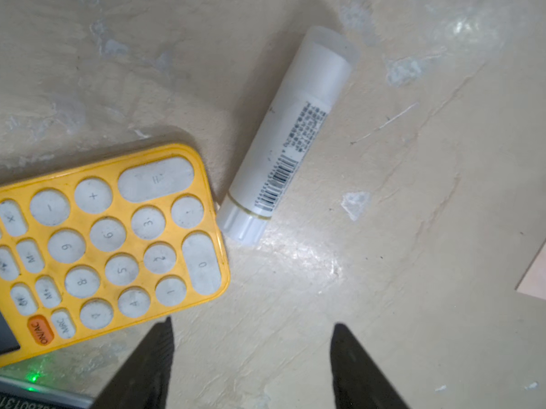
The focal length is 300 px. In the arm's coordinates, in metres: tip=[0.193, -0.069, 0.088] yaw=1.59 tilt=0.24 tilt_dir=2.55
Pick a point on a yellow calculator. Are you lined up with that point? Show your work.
Yellow calculator: at (47, 261)
Where the gripper would land: (228, 235)
Offset right in the picture ≈ -0.086 m
Offset up in the picture ≈ -0.004 m
Picture right, in the arm's axes = (cos(yaw), sin(yaw)) = (cos(1.59), sin(1.59)) = (-0.019, 1.000)
Picture up, in the arm's axes = (-sin(yaw), cos(yaw)) = (-1.000, -0.019)
Move = offset right × picture right + offset up × picture up = -0.086 × (-0.019, 1.000) + (-0.004) × (-1.000, -0.019) = (0.006, -0.086) m
New position = tip + move = (0.193, -0.069) + (0.006, -0.086) = (0.199, -0.155) m
Length of the move = √(0.006² + (-0.086)²) = 0.086 m
Lined up (within 0.02 m)? 0.086 ≥ 0.02, so no
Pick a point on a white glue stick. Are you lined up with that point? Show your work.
White glue stick: at (325, 59)
Where the gripper would land: (228, 235)
Offset right in the picture ≈ 0.040 m
Offset up in the picture ≈ 0.080 m
Picture right, in the arm's axes = (cos(yaw), sin(yaw)) = (cos(1.59), sin(1.59)) = (-0.019, 1.000)
Picture up, in the arm's axes = (-sin(yaw), cos(yaw)) = (-1.000, -0.019)
Move = offset right × picture right + offset up × picture up = 0.040 × (-0.019, 1.000) + 0.080 × (-1.000, -0.019) = (-0.081, 0.038) m
New position = tip + move = (0.193, -0.069) + (-0.081, 0.038) = (0.112, -0.031) m
Length of the move = √((-0.081)² + 0.038²) = 0.089 m
Lined up (within 0.02 m)? 0.089 ≥ 0.02, so no
